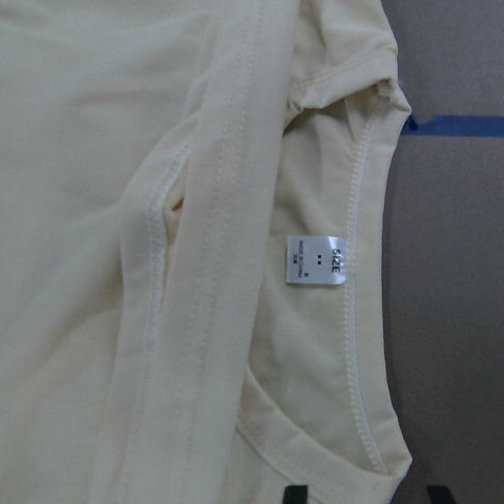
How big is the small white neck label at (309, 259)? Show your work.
Actual span ≈ 2.4 cm
Opposite edges: (287, 259), (344, 259)
Apparent span = 344 - 287 = 57 px
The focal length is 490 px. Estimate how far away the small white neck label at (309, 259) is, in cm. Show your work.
Depth = focal length * actual span / apparent span = 490 * 2.4 / 57 = 20.6 cm
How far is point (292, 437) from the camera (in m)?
0.192
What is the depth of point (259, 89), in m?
0.213
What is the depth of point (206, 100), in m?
0.218
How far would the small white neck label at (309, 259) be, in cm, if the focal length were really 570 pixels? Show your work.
Depth = focal length * actual span / apparent span = 570 * 2.4 / 57 = 24.0 cm
